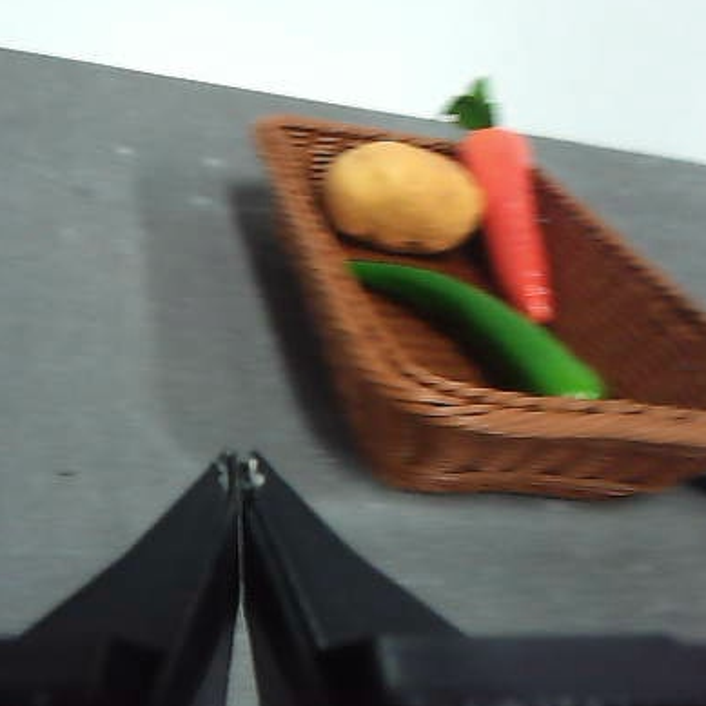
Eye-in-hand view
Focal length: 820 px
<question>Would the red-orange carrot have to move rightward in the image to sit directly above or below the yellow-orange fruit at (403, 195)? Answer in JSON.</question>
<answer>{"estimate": "no"}</answer>
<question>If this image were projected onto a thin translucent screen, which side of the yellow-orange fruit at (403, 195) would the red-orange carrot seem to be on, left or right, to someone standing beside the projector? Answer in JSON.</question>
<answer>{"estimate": "right"}</answer>
